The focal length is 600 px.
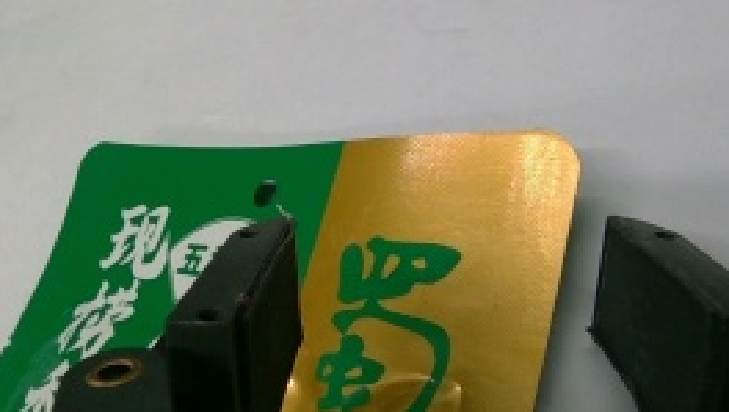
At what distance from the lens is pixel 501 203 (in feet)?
0.359

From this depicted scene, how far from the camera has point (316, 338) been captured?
0.386 feet

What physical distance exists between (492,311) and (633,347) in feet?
0.079

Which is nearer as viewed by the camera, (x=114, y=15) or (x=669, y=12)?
(x=669, y=12)

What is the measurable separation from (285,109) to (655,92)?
10.9 centimetres

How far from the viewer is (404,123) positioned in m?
0.162

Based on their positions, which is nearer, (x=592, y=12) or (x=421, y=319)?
(x=421, y=319)

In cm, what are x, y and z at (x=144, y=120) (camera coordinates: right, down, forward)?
(-8.3, -3.2, 23.5)

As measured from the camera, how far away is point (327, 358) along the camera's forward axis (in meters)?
0.112

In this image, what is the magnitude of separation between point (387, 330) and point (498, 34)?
0.304ft

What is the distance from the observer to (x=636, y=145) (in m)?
0.123

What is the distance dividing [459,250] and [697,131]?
0.055m

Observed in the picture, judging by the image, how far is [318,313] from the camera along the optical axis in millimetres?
122

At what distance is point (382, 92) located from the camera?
173 millimetres

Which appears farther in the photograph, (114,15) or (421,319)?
(114,15)

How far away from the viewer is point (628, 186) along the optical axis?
119 millimetres

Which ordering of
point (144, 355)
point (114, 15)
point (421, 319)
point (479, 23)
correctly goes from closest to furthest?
point (144, 355)
point (421, 319)
point (479, 23)
point (114, 15)

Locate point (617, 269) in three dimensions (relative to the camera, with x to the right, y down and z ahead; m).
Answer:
(0.037, 0.009, 0.086)

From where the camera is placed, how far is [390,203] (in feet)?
0.445

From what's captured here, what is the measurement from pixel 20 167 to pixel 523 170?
0.777 feet

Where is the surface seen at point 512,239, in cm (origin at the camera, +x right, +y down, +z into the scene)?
(2.7, 0.6, 10.6)

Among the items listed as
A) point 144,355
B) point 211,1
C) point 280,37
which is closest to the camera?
point 144,355
